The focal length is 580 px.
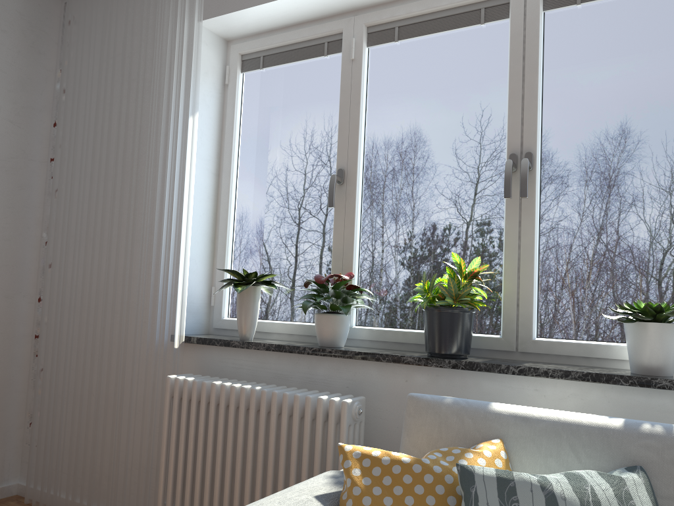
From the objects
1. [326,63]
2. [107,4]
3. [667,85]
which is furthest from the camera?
[107,4]

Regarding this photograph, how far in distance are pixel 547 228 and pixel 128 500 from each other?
2189mm

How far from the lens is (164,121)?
109 inches

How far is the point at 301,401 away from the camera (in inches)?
82.9

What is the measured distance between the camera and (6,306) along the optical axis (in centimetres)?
314

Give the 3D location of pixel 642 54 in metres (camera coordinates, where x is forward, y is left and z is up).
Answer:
(2.07, -1.08, 0.74)

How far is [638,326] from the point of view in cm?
179

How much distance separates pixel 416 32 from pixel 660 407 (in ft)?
5.68

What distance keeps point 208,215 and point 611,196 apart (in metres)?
1.82

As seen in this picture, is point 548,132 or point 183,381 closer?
point 548,132

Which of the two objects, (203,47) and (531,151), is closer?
(531,151)

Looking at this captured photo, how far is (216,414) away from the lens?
2325mm

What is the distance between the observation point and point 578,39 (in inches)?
86.0

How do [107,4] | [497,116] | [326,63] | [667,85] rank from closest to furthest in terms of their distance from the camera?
[667,85], [497,116], [326,63], [107,4]

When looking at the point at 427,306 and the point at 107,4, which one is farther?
the point at 107,4

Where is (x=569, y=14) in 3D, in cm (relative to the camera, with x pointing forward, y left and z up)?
(221, -88, 94)

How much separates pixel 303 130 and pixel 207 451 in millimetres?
1494

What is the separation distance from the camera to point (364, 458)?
4.92ft

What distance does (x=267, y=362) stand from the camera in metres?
2.45

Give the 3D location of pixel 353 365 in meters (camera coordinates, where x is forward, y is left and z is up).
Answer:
(2.24, -0.06, -0.39)

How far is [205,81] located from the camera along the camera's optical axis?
289 centimetres

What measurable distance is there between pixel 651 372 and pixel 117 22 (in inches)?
113

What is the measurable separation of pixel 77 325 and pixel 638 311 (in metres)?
2.54
